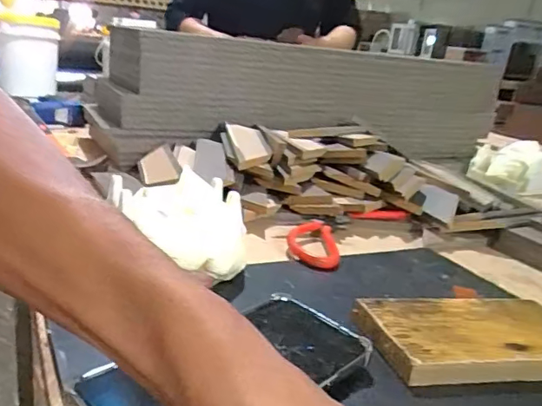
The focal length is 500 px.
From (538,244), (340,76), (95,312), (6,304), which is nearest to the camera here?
(95,312)

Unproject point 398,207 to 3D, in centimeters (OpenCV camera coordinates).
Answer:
(14.3, 0.6, 59.5)

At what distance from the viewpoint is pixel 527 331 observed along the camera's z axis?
364mm

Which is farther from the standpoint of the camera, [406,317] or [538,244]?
[538,244]

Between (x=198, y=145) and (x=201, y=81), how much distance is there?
3.72 inches

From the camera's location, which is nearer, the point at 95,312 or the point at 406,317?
the point at 95,312

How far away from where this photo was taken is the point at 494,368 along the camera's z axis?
0.320 meters

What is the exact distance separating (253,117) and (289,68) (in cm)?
9.5

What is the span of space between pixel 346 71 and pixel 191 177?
17.45 inches

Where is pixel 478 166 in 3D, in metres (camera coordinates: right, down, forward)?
(0.346, -0.062, 0.899)

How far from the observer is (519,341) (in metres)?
0.352

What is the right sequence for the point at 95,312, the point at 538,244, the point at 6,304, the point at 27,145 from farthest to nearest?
the point at 6,304 → the point at 538,244 → the point at 27,145 → the point at 95,312

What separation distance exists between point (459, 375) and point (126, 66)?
0.576m

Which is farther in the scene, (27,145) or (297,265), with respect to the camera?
(297,265)

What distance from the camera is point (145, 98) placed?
0.677m

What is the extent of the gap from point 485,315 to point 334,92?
19.55 inches

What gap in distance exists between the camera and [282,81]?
763 millimetres

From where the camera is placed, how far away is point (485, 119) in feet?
3.131

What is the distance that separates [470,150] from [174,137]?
0.564 meters

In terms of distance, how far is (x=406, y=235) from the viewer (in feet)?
1.905

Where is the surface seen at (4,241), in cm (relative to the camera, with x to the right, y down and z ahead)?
(-10.2, 1.5, 18.2)

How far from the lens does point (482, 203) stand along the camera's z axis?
62.5 centimetres

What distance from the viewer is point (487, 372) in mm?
319
